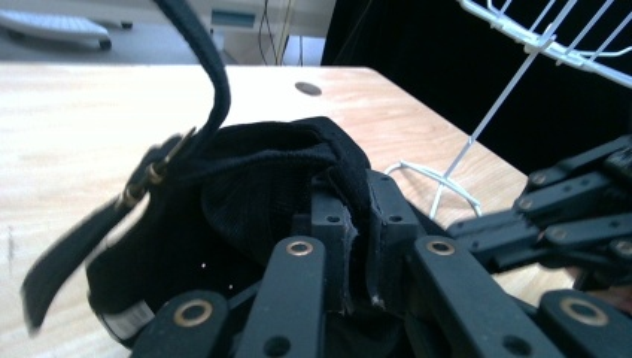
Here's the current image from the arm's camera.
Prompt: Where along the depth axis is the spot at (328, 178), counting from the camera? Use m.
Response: 0.101

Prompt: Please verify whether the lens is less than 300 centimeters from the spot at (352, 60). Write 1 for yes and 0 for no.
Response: 1

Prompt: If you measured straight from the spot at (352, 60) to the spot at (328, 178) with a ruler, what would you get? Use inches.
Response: 54.3

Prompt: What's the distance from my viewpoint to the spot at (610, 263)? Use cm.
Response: 12.3

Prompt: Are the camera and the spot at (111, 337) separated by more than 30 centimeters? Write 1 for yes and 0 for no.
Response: 0

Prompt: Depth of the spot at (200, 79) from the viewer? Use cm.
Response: 47.1

